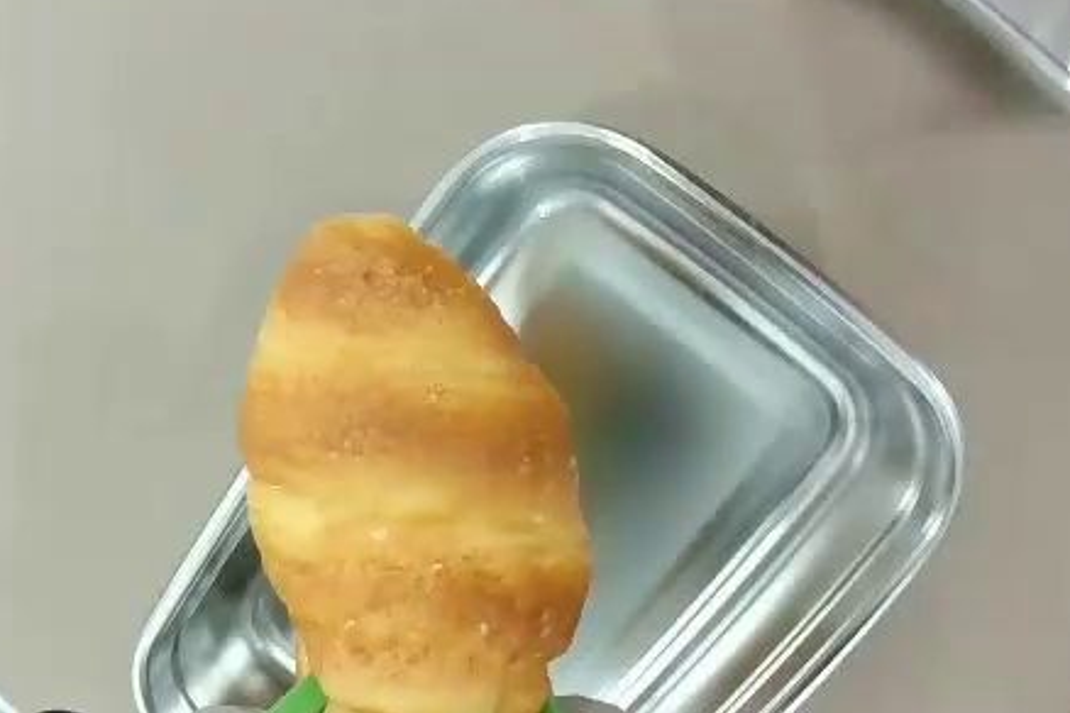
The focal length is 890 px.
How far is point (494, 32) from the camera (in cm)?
21.7
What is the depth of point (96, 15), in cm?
23.7
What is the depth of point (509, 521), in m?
0.107
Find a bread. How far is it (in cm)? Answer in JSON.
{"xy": [406, 443], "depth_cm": 10.5}
